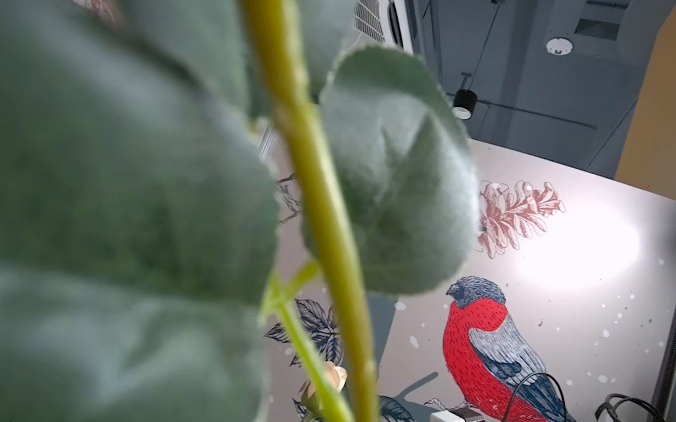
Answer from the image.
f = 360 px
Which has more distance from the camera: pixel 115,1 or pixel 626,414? Farther: pixel 626,414
